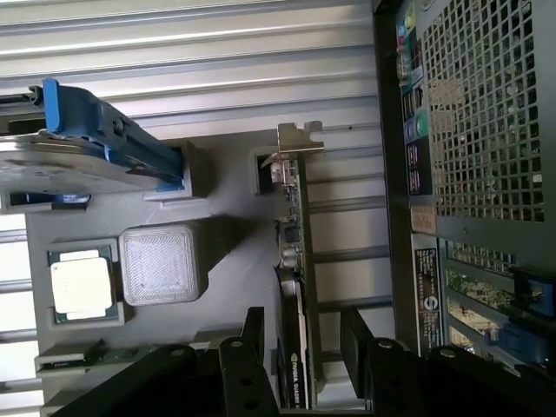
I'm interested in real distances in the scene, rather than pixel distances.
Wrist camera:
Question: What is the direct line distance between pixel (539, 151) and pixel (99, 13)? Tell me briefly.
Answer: The straight-line distance between pixel (539, 151) and pixel (99, 13) is 30.5 centimeters.

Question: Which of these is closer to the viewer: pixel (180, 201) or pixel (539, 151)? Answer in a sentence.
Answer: Checking pixel (180, 201) against pixel (539, 151), the one with less depth is pixel (539, 151).

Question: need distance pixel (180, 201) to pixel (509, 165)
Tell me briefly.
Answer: Straight-line distance, pixel (180, 201) to pixel (509, 165): 21.1 centimeters.

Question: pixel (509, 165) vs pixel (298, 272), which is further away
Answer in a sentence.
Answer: Between pixel (509, 165) and pixel (298, 272), the one lying at greater depth is pixel (298, 272).

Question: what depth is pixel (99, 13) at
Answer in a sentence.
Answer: From the viewpoint of this photo, pixel (99, 13) is 26.5 centimeters away.

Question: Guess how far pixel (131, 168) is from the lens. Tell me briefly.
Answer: In camera coordinates, pixel (131, 168) has a depth of 16.6 centimeters.

